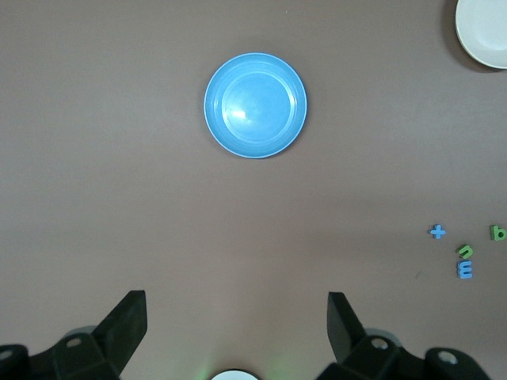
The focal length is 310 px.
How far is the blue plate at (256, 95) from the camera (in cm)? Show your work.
Real span ~ 19.9 cm
Opposite edges: (255, 53), (255, 157)
Apparent span = 157 - 53 = 104 px
Depth = focal length * real span / apparent span = 310 * 19.9 / 104 = 59.3 cm
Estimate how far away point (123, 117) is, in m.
0.632
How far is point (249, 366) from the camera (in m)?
0.698
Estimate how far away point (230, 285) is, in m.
0.673
